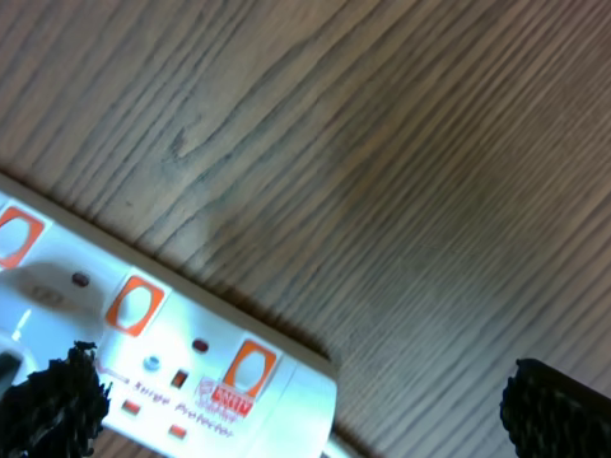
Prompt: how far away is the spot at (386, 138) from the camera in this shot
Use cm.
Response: 18 cm, roughly.

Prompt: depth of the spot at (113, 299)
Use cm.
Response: About 17 cm from the camera.

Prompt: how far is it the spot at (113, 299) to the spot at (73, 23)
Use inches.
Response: Somewhere around 5 in.

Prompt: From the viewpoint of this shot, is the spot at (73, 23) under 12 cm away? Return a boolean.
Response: False

